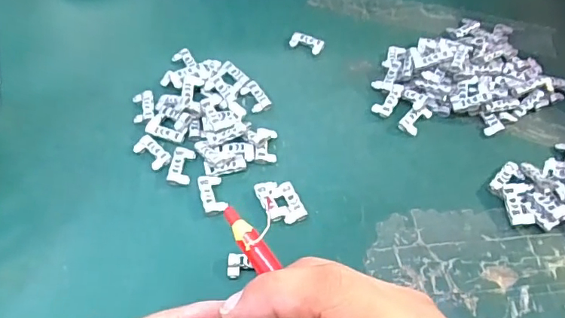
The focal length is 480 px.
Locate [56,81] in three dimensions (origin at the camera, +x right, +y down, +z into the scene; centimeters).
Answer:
(-19.3, -6.7, 40.8)

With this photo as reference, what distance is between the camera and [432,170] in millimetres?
362

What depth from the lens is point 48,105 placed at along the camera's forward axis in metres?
0.395

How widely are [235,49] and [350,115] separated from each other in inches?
4.89

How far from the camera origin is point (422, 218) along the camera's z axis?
33.5cm

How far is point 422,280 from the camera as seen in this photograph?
1.012ft

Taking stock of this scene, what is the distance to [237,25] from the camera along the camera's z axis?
45.4 cm

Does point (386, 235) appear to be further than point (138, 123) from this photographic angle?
No

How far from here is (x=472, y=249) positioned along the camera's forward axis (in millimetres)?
323

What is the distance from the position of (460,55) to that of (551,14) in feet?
0.515

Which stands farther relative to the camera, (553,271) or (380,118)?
(380,118)

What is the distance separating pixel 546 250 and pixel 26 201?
0.364 meters

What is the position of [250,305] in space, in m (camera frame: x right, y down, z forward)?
(-0.011, 0.049, 0.160)

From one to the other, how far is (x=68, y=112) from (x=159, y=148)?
90 millimetres

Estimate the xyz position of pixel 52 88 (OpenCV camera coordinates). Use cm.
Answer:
(-19.4, -5.9, 40.4)

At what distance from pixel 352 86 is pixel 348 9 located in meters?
0.104

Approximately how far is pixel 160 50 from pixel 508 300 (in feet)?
1.112

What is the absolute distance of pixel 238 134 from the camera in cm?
36.1

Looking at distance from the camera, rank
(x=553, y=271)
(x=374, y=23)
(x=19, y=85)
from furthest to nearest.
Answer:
1. (x=374, y=23)
2. (x=19, y=85)
3. (x=553, y=271)

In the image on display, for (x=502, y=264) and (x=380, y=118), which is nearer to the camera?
(x=502, y=264)

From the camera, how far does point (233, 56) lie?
1.397ft

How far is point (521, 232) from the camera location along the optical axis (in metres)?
0.329

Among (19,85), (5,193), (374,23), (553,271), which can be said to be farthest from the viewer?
(374,23)
